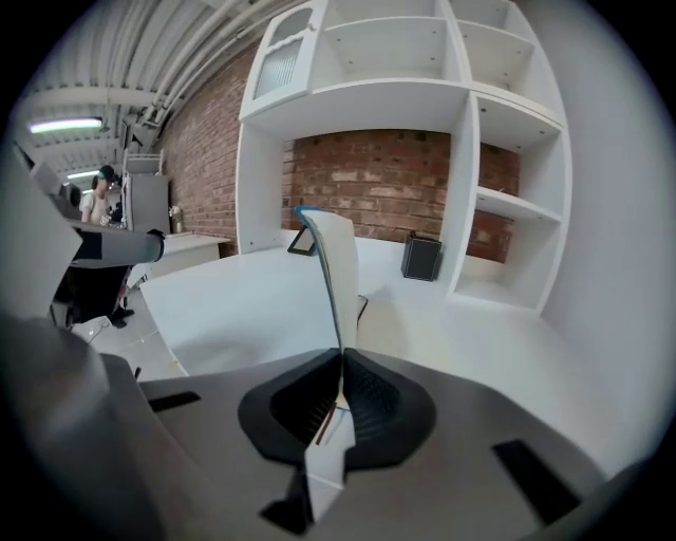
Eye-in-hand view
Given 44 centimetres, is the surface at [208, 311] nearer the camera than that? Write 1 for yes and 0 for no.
1

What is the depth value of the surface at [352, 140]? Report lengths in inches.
About 22 inches

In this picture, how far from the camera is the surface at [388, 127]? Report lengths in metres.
About 0.44 metres

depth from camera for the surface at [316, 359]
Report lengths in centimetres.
About 9 centimetres

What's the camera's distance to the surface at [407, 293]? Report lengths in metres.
About 0.35 metres

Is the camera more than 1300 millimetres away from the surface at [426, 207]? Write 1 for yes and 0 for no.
0

